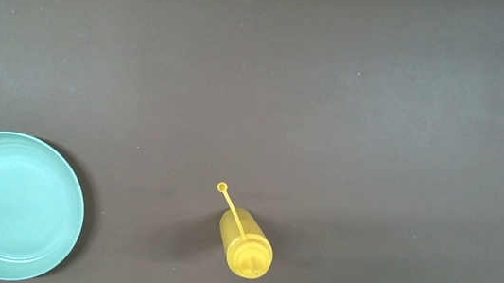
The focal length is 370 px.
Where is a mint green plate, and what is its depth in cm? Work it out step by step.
Position in the image: (8, 198)
Edge pixels: (7, 132), (7, 279)
Apparent span = 279 - 132 = 147 px
Physical span ≈ 19.7 cm
Depth = focal length × physical span / apparent span = 370 × 19.7 / 147 = 49.6 cm
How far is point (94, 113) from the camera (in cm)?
49.2
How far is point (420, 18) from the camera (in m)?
0.49
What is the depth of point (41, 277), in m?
0.51
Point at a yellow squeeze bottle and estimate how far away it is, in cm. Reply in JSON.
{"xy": [248, 249], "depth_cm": 36.5}
